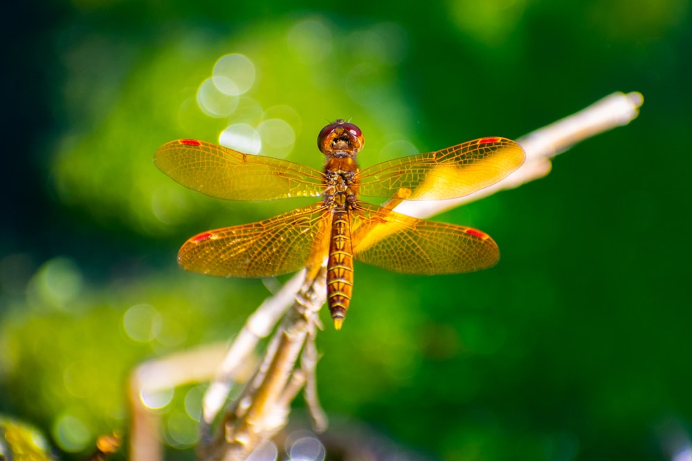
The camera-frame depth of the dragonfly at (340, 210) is 10 centimetres.
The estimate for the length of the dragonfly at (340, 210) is 4 centimetres.
